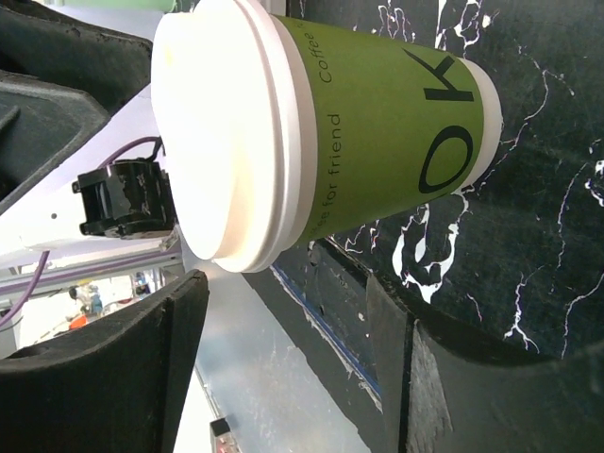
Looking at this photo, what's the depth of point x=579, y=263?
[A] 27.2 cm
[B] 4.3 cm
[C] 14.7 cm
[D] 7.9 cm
[C] 14.7 cm
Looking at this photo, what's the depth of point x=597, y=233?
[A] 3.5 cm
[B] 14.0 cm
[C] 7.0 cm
[B] 14.0 cm
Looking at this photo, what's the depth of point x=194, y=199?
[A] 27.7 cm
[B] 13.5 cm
[B] 13.5 cm
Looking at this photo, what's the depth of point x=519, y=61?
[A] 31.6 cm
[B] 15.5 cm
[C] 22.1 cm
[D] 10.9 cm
[B] 15.5 cm
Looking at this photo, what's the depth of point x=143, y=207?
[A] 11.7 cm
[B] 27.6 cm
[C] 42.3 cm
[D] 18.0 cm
[C] 42.3 cm
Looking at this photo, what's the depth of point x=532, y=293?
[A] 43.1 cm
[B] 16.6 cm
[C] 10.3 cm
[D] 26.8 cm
[B] 16.6 cm
